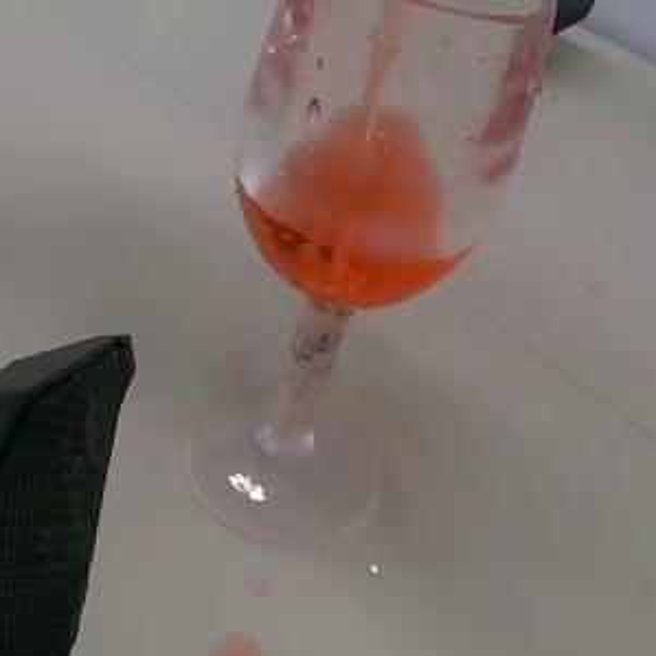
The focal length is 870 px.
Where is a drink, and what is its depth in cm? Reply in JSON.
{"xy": [345, 220], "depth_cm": 20.4}
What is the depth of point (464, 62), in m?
0.185
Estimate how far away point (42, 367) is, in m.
0.087
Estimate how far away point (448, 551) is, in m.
0.273
